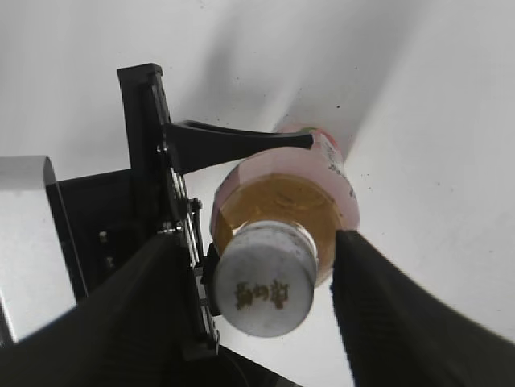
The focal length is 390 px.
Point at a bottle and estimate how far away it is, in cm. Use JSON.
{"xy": [282, 205], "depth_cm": 13.5}
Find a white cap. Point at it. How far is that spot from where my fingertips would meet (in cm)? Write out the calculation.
Where the fingertips would meet: at (255, 261), depth ≈ 12.1 cm
White cap: at (265, 274), depth ≈ 10.1 cm
Ahead = object depth - fingertip depth = 10.1 - 12.1 = -2.0 cm
Right of the fingertips ≈ 0.3 cm
Down from the fingertips ≈ -0.1 cm
Distance = sqrt(ahead^2 + right^2 + down^2) = sqrt((-2.0)^2 + 0.3^2 + (-0.1)^2) = 2.0 cm
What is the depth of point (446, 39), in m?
0.283
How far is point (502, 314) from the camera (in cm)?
30.5
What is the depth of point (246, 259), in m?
0.102
